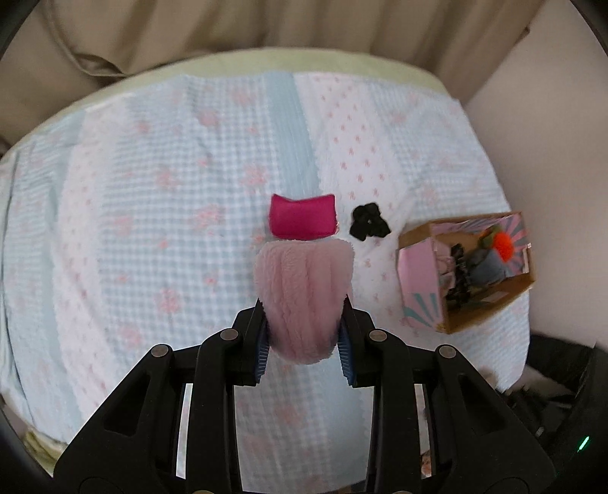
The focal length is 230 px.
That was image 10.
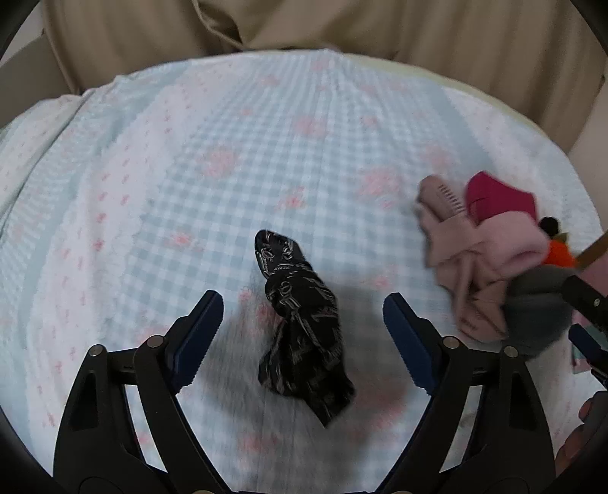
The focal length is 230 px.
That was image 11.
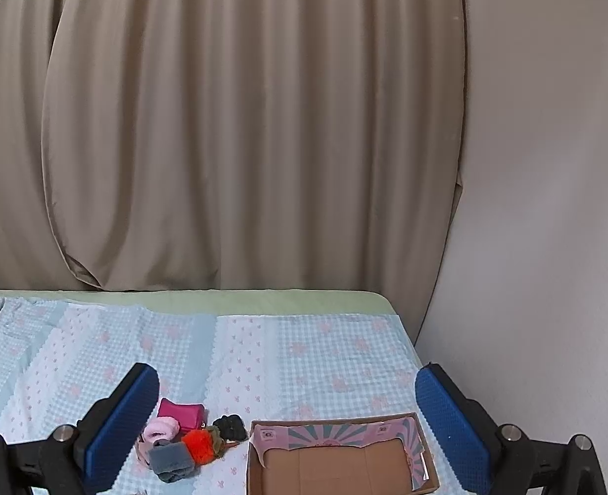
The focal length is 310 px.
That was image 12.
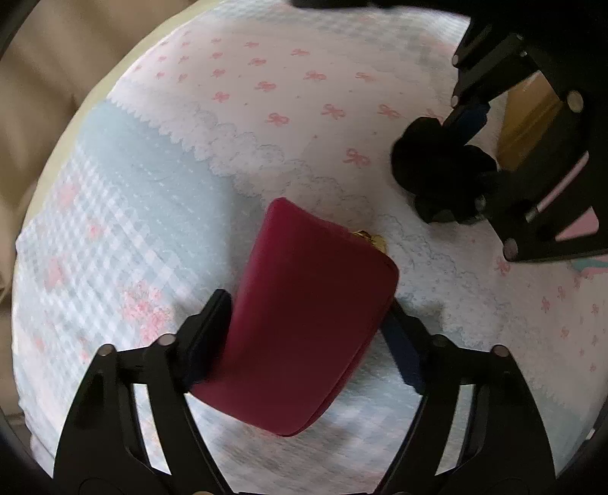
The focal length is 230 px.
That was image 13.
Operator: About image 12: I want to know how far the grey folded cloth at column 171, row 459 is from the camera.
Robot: Around 41.1 cm.
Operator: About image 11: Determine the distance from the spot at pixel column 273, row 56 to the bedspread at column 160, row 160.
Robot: About 33.4 cm.
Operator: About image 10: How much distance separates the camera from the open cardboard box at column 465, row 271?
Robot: 35.5 cm or so.
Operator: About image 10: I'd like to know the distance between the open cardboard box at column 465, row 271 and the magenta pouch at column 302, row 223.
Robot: I'd say 31.3 cm.
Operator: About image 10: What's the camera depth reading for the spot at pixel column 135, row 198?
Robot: 33.6 cm from the camera.
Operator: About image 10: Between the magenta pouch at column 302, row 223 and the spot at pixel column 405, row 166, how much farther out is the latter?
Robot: Estimated 9.3 cm.
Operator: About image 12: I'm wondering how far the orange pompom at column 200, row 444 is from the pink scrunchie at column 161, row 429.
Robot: Estimated: 9.0 cm.
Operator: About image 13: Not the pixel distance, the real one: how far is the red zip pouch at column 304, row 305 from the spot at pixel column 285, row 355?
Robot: Looks like 2.0 cm.
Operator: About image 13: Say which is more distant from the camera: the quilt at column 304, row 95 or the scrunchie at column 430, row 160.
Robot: My answer is the quilt.
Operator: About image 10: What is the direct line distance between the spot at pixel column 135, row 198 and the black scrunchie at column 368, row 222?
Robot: ~41.1 cm
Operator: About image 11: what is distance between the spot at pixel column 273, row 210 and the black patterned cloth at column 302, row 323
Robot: My estimate is 10.7 cm.
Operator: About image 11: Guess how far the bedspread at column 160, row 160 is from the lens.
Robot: Its depth is about 21.8 cm.
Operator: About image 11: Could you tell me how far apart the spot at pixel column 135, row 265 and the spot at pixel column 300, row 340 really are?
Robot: Best guess: 15.2 cm.
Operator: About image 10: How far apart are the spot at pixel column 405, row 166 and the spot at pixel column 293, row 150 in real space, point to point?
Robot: That's roughly 22.8 cm.
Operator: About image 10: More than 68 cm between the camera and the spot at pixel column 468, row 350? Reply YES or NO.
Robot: NO
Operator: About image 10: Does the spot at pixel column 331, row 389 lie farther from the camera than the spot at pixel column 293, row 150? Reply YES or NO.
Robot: NO
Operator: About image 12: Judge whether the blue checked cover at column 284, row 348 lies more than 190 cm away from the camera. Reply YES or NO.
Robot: NO
